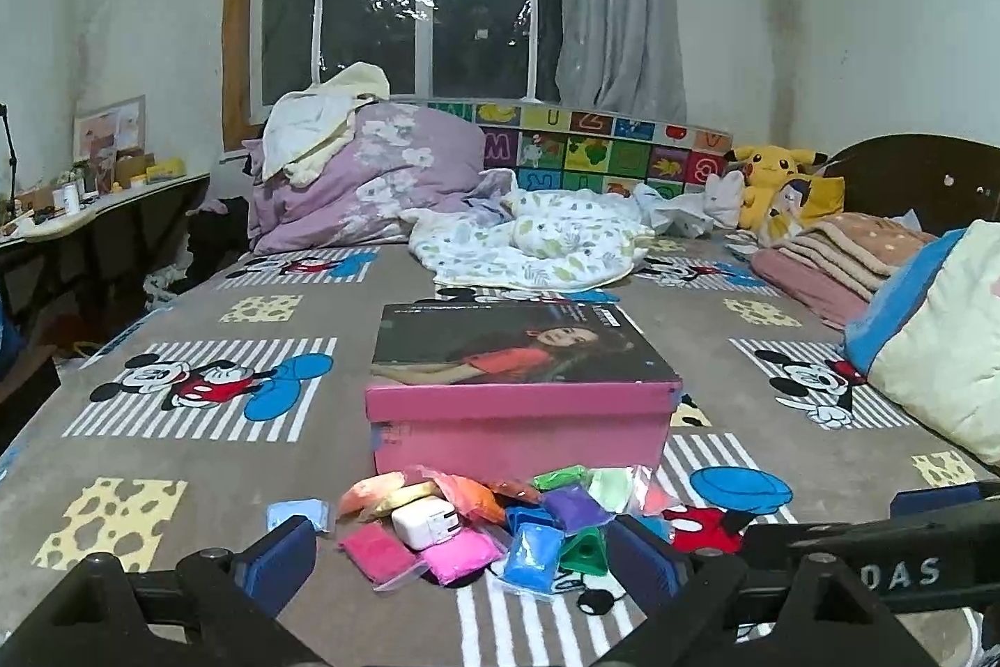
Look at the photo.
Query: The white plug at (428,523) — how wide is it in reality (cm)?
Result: Looks like 5.0 centimeters.
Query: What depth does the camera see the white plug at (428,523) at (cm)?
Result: The camera is 39.6 centimeters from the white plug at (428,523).
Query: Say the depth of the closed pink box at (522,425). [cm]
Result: Estimated at 44.2 centimeters.
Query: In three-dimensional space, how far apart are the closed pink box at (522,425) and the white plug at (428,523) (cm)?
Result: Looks like 11.6 centimeters.
